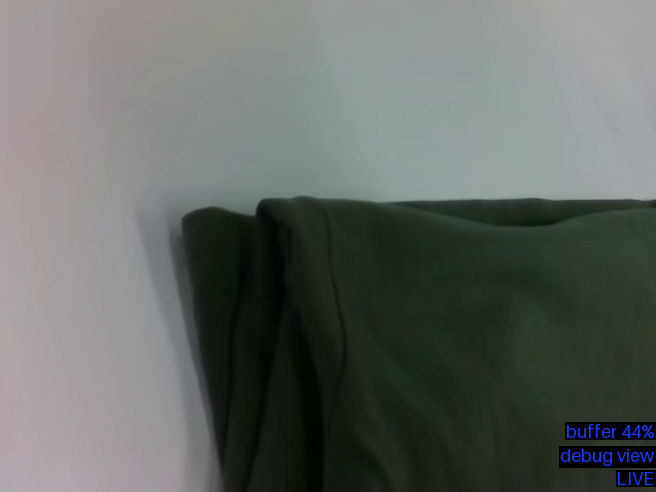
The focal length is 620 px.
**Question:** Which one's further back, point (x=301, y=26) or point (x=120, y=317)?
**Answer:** Point (x=301, y=26)

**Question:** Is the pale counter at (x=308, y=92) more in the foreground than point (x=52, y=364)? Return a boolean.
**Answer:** False

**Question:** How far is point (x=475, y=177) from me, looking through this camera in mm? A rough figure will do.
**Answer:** About 312 millimeters

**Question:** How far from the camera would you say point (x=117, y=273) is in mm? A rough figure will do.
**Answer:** About 195 millimeters

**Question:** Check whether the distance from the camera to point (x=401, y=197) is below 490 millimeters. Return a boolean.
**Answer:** True

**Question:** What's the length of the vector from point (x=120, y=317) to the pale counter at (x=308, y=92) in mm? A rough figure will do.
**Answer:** About 133 millimeters

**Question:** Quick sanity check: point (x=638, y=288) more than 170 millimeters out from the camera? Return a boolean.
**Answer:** True

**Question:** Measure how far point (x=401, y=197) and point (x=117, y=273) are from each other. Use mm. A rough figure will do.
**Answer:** About 132 millimeters

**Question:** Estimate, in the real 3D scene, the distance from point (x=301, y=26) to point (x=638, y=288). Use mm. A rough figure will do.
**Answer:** About 203 millimeters

